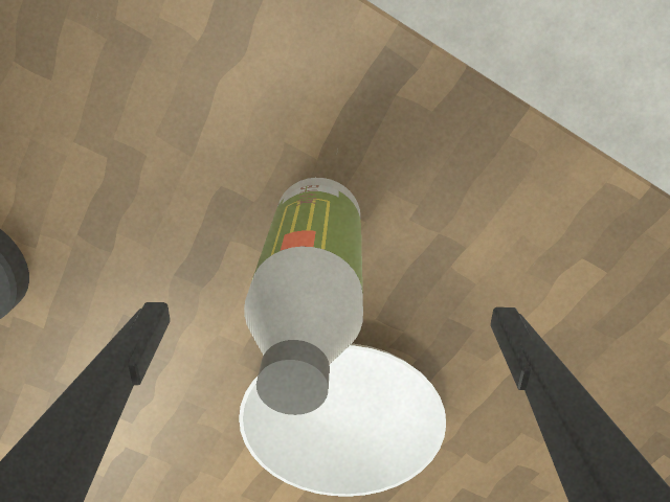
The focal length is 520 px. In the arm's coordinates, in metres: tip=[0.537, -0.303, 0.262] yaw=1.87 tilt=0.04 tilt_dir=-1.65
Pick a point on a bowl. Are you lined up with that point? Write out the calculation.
Bowl: at (352, 428)
Where the gripper would land: (344, 132)
Error right in the image ≈ 0.013 m
Error up in the image ≈ -0.262 m
Image right, in the arm's axes = (cos(yaw), sin(yaw)) = (cos(1.87), sin(1.87)) = (-0.295, 0.956)
Image up, in the arm's axes = (-sin(yaw), cos(yaw)) = (-0.956, -0.295)
Move = error right * image right + error up * image up = 0.013 * (-0.295, 0.956) + (-0.262) * (-0.956, -0.295) = (0.247, 0.090) m
New position = tip + move = (0.537, -0.303) + (0.247, 0.090) = (0.784, -0.213) m
Length of the move = sqrt(0.247^2 + 0.090^2) = 0.263 m
Lined up (within 0.02 m)? 0.263 >= 0.02, so no
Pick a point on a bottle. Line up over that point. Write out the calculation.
Bottle: at (306, 294)
Where the gripper would land: (344, 132)
Error right in the image ≈ -0.014 m
Error up in the image ≈ -0.040 m
Image right, in the arm's axes = (cos(yaw), sin(yaw)) = (cos(1.87), sin(1.87)) = (-0.295, 0.956)
Image up, in the arm's axes = (-sin(yaw), cos(yaw)) = (-0.956, -0.295)
Move = error right * image right + error up * image up = -0.014 * (-0.295, 0.956) + (-0.040) * (-0.956, -0.295) = (0.042, -0.002) m
New position = tip + move = (0.537, -0.303) + (0.042, -0.002) = (0.579, -0.305) m
Length of the move = sqrt(0.042^2 + (-0.002)^2) = 0.042 m
Lined up to begin with (within 0.02 m)? 0.042 >= 0.02, so no
